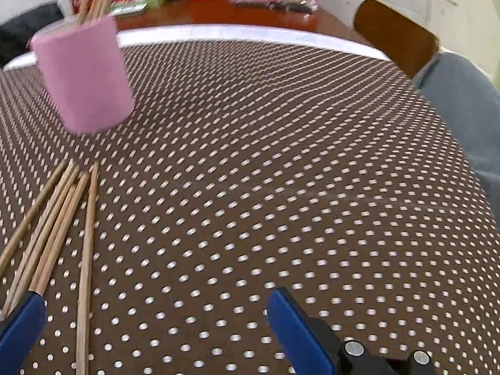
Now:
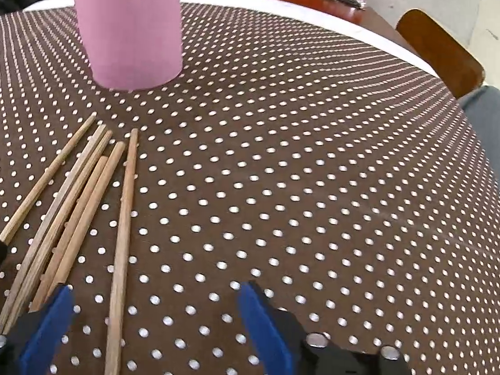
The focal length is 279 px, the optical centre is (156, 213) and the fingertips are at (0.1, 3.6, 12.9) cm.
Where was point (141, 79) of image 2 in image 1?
[101, 121]
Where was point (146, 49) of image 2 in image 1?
[99, 97]
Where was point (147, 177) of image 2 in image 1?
[105, 198]
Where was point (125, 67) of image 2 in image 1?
[86, 114]
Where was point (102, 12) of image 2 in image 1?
[61, 72]
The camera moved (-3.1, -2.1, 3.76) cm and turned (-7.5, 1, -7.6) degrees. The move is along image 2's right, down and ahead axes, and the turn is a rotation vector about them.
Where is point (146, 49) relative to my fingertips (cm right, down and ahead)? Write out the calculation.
In image 1: (99, 97)
Lens distortion: too large to triangulate
Depth by eye ≈ 17.9 cm
Right of the camera ≈ -0.7 cm
Down from the camera ≈ -11.9 cm
From the fingertips = (right, down, depth) - fingertips = (-0.7, -11.9, 17.9) - (0.1, 3.6, 12.9) = (-0.8, -15.5, 5.0) cm
If I closed now, would that point be between the fingertips? no
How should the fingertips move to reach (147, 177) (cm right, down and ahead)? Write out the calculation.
In image 1: (105, 198)
Lens distortion: small
With the camera's turn undone = (105, 198) rotated by (7.5, -1, 7.6) degrees = (104, 154)
Disparity in x = 104 - 147 = -43 px
Pixels from centre = 104 - 156 = -52 px
Depth = (focal length × move right - pixels from centre × move ahead) / disparity = (279 × (-3.1) - (-52) × 3.76) / (-43) = (-864.9 - (-195.52)) / (-43) = -669.38 / (-43) = 15.6 cm
Right of the camera = (x - centre x) × depth / focal length = (147 - 156) × 15.6 / 279 = -0.5 cm
Down from the camera = (y - centre y) × depth / focal length = (177 - 213) × 15.6 / 279 = -2.0 cm
From the fingertips = (right, down, depth) - fingertips = (-0.5, -2.0, 15.6) - (0.1, 3.6, 12.9) = (-0.6, -5.6, 2.7) cm
If I closed now, would that point be between the fingertips? no
